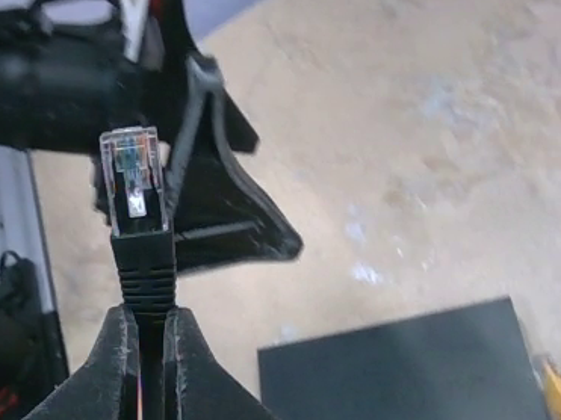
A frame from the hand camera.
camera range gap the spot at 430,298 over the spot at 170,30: 18.3 centimetres
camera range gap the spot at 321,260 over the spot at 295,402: 7.5 centimetres
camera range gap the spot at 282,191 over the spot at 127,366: 43.8 centimetres
